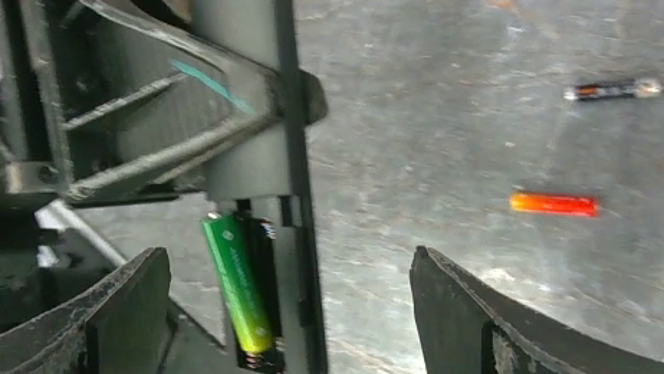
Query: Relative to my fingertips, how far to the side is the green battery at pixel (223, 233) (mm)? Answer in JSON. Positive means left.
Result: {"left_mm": 19}
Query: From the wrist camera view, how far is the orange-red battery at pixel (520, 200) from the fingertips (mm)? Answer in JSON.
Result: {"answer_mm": 200}
